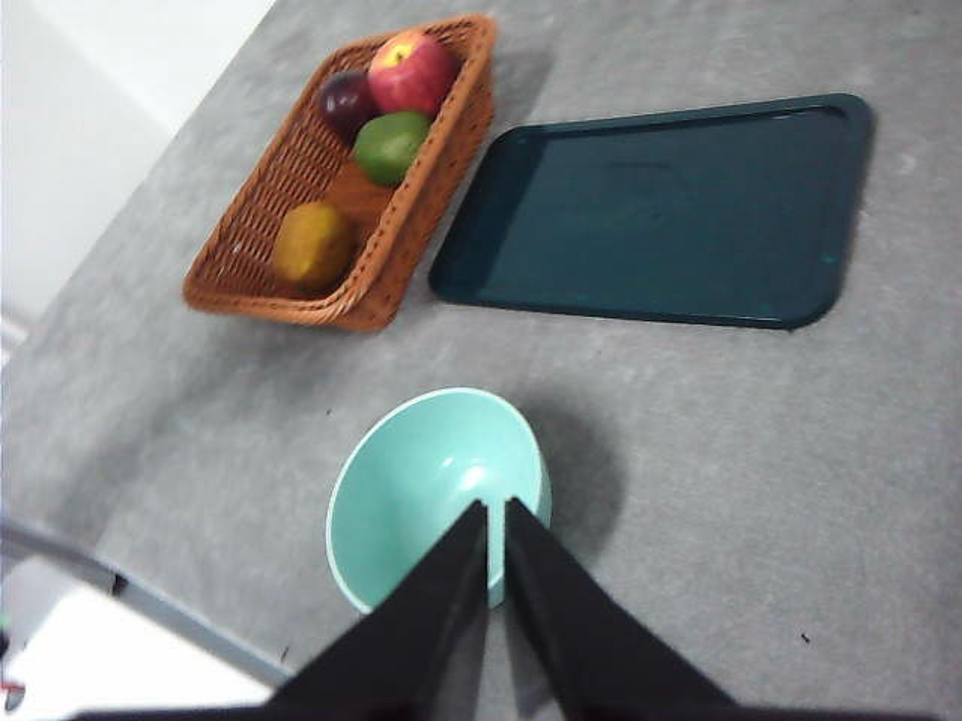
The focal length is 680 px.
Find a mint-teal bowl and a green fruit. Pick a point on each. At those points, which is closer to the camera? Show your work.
Mint-teal bowl: pixel (456, 446), depth ≈ 38.6 cm
Green fruit: pixel (388, 141), depth ≈ 51.0 cm
Depths: 38.6 < 51.0
Answer: mint-teal bowl
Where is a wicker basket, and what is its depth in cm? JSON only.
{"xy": [305, 165], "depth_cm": 59.3}
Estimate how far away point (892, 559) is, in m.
0.280
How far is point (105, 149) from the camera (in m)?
1.393
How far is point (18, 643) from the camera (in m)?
0.493
